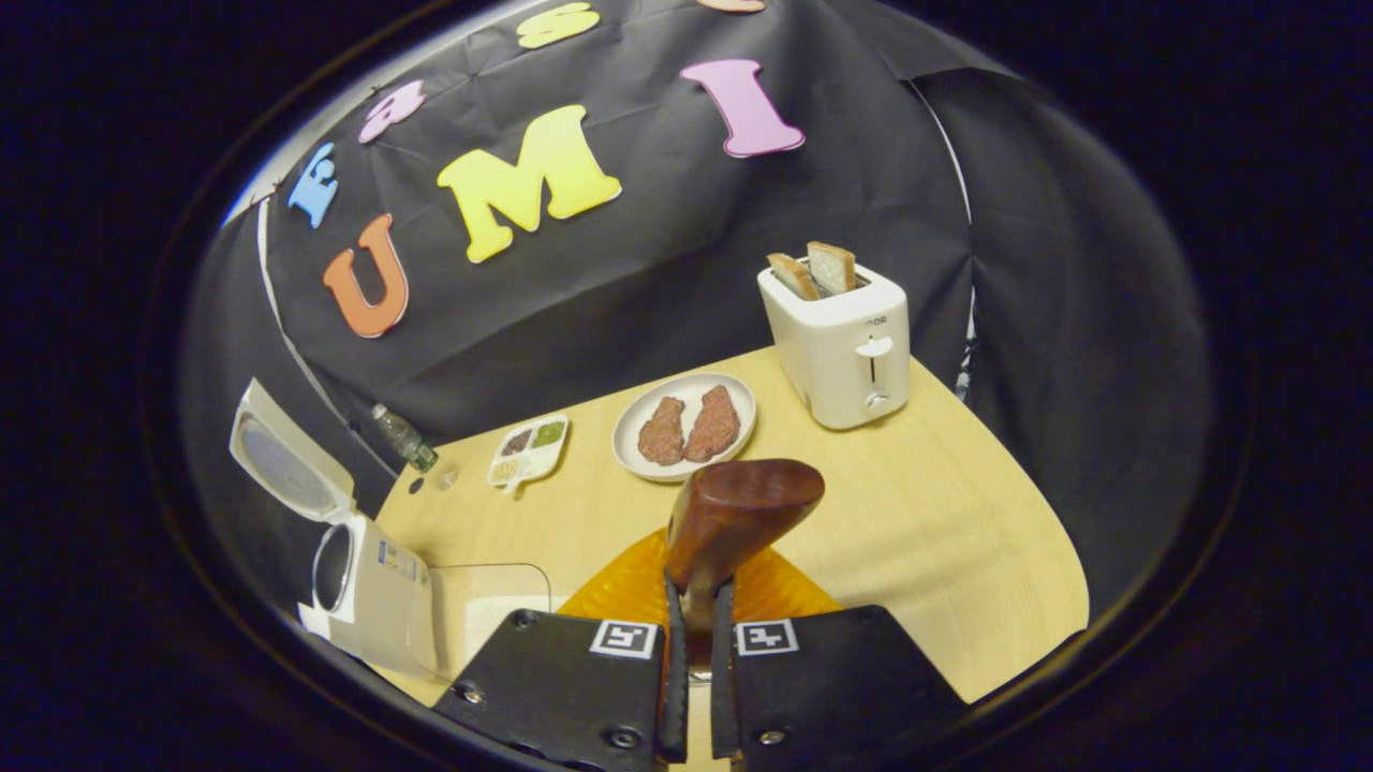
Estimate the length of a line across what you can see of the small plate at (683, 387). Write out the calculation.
Real span ≈ 20.4 cm
Opposite edges: (615, 457), (752, 396)
Apparent span = √((752 − 615)² + (457 − 396)²) = 150 px
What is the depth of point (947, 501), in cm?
24.1
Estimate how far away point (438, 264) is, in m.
0.562
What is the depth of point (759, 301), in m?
0.676
